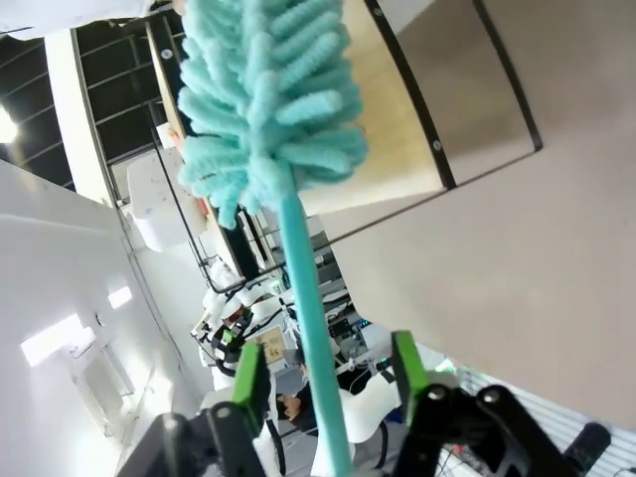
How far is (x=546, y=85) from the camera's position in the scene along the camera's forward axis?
29.0cm

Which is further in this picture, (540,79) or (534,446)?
(540,79)

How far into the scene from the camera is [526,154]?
371 millimetres

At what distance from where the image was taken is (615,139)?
0.23m

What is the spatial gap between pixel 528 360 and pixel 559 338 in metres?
0.11

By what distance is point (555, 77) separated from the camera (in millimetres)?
273

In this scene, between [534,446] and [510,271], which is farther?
[510,271]

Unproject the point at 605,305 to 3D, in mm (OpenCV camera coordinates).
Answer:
(338, 64, 315)

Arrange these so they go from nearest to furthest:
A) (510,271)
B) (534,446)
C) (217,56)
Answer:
1. (534,446)
2. (217,56)
3. (510,271)

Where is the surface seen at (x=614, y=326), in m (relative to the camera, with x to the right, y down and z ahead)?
(0.349, 0.088, 0.305)

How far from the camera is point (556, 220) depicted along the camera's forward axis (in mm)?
361

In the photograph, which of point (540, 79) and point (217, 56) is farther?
point (540, 79)

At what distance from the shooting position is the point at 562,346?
41.2cm

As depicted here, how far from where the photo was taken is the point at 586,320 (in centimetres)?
35.4

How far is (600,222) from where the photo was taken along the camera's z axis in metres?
0.29

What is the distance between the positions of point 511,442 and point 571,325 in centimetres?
42.6

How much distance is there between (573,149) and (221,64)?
1.148 ft

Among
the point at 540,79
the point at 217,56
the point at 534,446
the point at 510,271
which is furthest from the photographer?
the point at 510,271

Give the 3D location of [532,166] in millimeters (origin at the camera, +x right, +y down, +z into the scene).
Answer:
(264, -99, 371)

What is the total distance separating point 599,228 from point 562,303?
0.448 feet

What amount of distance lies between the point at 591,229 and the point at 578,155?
8.1 centimetres

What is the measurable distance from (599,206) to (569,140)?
74mm

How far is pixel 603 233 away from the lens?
0.960 feet
